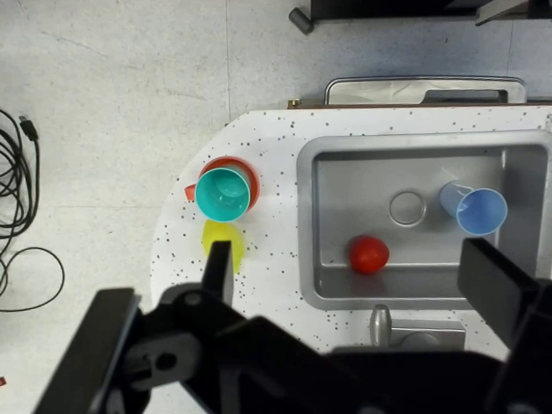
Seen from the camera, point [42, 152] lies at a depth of 39.9 in.
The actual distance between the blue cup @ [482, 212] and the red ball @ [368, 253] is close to 4.8 in.
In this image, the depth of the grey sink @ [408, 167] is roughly 18.5 in.
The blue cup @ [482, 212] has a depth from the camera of 16.1 in.
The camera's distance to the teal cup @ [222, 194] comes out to 16.7 in.
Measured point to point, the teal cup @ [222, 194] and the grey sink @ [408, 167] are 8.3 in apart.
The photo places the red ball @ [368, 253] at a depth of 18.4 in.
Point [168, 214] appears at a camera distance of 17.6 in.
